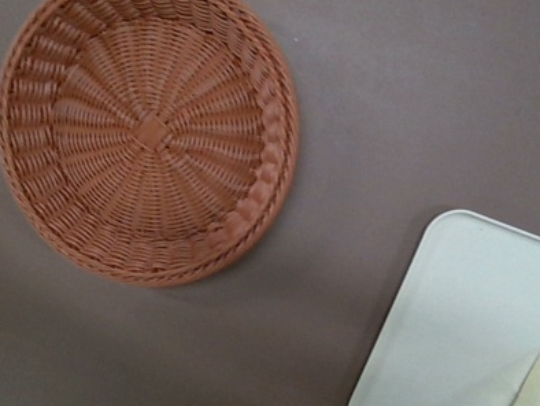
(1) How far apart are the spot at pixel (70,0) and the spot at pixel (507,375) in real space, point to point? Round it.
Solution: About 56 centimetres.
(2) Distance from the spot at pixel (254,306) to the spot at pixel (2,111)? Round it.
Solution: My estimate is 32 centimetres.
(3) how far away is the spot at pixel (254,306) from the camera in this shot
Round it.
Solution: Around 56 centimetres.
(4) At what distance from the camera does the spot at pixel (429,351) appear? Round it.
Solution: Depth: 55 centimetres.
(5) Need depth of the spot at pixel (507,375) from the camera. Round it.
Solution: Roughly 54 centimetres.
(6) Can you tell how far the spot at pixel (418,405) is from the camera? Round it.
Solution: The spot at pixel (418,405) sits about 56 centimetres away.
